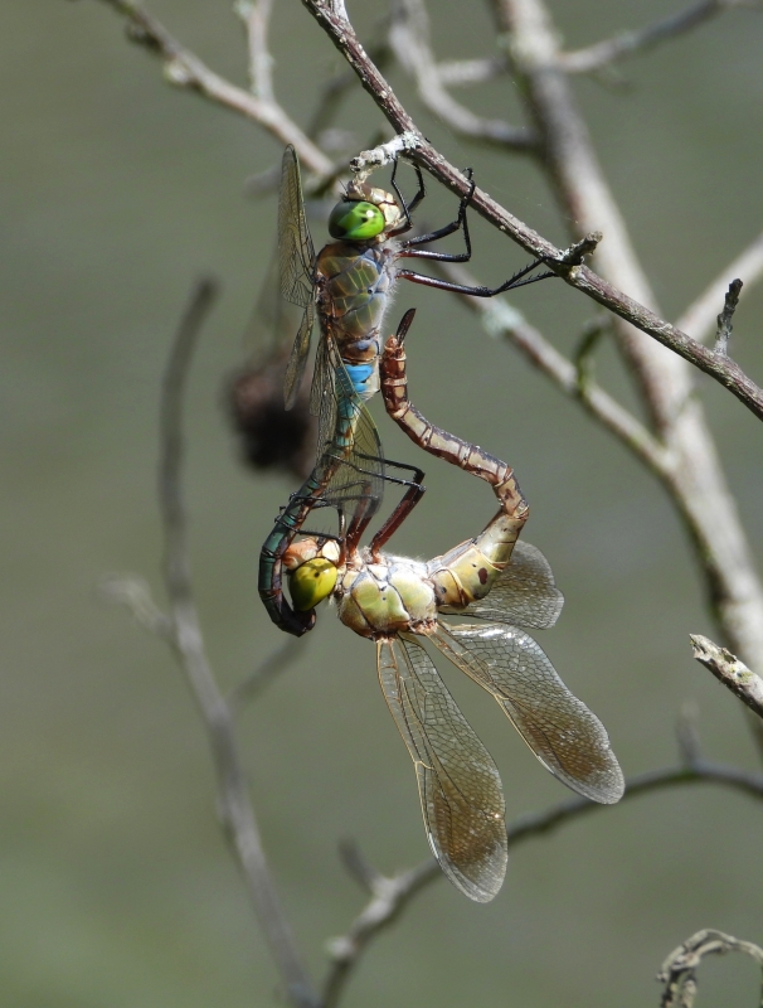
If I'm looking through this camera, how far away is the mating dragonfly pair? Its depth is about 12 inches.
If you measured the mating dragonfly pair with a tape, what would you get along its longest side? It's 5 inches long.
